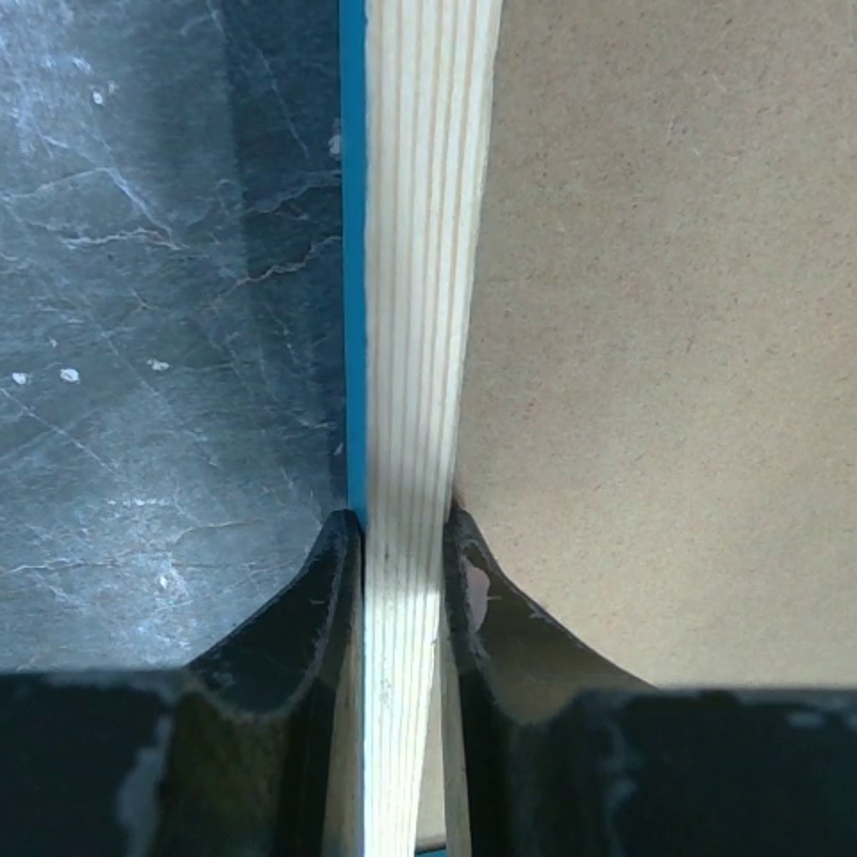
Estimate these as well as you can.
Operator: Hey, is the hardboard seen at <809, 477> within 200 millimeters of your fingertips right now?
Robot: Yep.
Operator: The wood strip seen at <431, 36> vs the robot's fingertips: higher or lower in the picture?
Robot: Higher.
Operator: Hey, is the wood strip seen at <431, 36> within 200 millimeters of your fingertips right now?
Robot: Yep.
